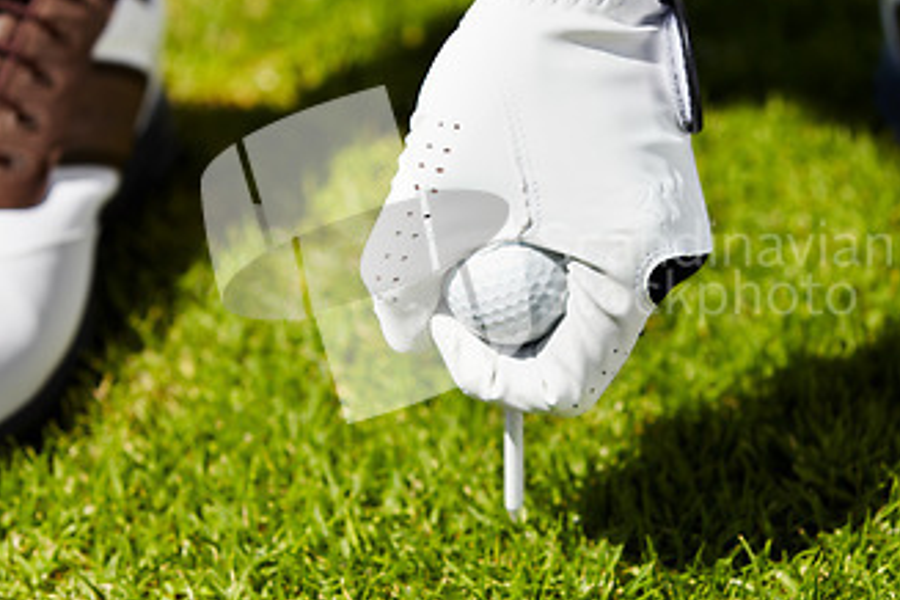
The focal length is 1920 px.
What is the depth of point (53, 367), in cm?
83.1
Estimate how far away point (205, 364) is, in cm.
86.3
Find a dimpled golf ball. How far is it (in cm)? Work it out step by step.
Position in the image: (507, 293)
Endpoints: (447, 298), (565, 290)
Apparent span = √((565 - 447)² + (298 - 290)²) = 118 px
Actual span ≈ 4.2 cm
Depth = focal length · actual span / apparent span = 1920 · 4.2 / 118 = 68.3 cm
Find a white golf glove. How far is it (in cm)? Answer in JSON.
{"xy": [549, 158], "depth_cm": 66.8}
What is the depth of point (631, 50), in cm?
67.6
